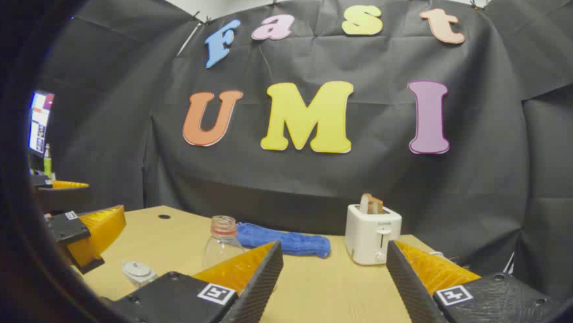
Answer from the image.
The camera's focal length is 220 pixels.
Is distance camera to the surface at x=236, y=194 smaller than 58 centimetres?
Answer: no
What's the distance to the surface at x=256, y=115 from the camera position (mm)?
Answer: Roughly 865 millimetres.
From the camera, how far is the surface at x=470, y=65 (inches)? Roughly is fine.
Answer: Depth: 21 inches.
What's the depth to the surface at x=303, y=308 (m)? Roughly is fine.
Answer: Somewhere near 0.31 metres.
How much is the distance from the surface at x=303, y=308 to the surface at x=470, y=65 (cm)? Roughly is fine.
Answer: Best guess: 108 centimetres.
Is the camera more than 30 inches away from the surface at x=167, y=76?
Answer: yes
